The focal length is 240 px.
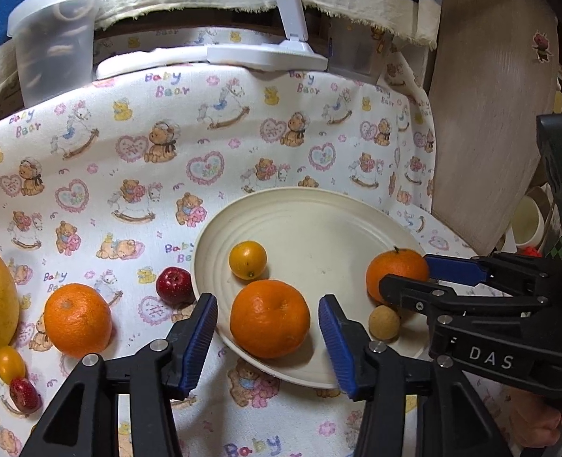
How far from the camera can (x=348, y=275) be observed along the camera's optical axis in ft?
0.64

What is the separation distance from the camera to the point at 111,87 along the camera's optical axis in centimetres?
13.1

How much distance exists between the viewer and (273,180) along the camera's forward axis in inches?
10.03

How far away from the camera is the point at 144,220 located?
0.20m

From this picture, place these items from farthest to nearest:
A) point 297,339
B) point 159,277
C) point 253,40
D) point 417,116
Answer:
point 417,116
point 253,40
point 159,277
point 297,339

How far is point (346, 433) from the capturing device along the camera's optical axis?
0.10 metres

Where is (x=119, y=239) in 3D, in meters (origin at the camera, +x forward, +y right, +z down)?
(0.191, -0.150, 0.009)

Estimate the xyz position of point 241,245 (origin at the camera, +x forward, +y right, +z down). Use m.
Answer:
(0.172, -0.028, 0.012)

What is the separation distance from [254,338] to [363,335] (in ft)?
0.18

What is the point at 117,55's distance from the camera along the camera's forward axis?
7.18 inches

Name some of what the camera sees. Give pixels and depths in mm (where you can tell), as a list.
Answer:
- cloth (227, 150): 214 mm
- clear plastic tub (55, 40)
- small yellow citrus (248, 260): 166 mm
- strawberry (24, 395)
- mandarin (269, 328): 113 mm
- red fruit (174, 287): 149 mm

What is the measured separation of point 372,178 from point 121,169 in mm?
277

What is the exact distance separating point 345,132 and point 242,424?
29.4 cm

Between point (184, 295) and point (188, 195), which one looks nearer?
point (184, 295)

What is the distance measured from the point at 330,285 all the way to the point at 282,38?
326mm

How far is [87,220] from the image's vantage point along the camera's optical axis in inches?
6.90

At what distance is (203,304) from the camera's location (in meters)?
0.10

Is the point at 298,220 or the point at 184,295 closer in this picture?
the point at 184,295
